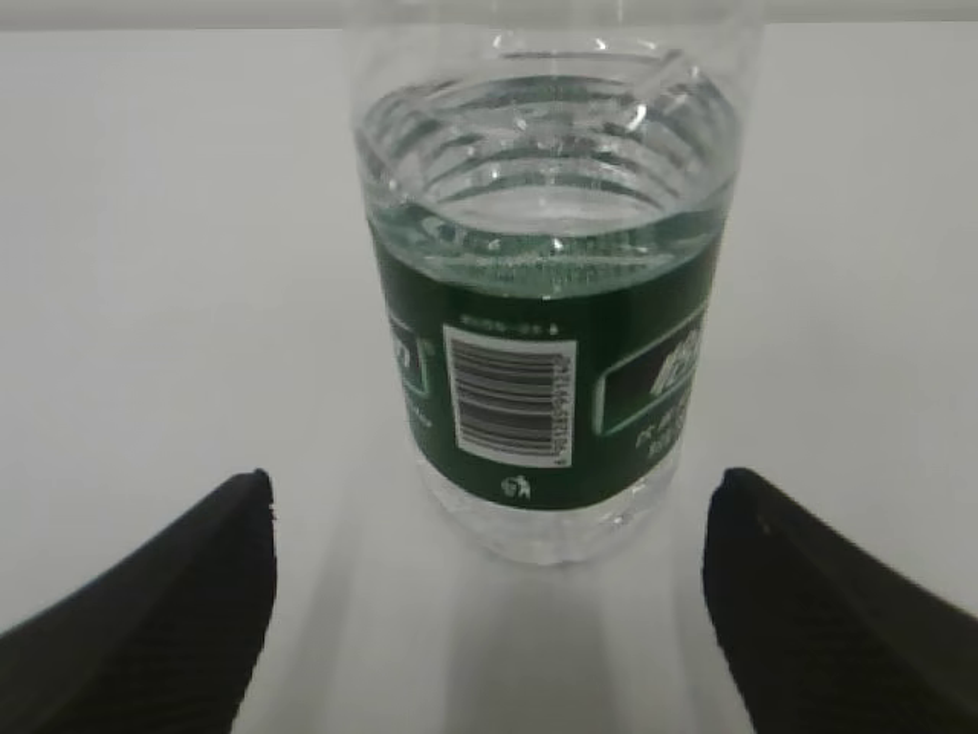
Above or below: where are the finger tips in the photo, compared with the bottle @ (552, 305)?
below
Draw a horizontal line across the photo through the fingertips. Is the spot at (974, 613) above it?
no
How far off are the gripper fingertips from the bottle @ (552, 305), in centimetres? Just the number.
3.5
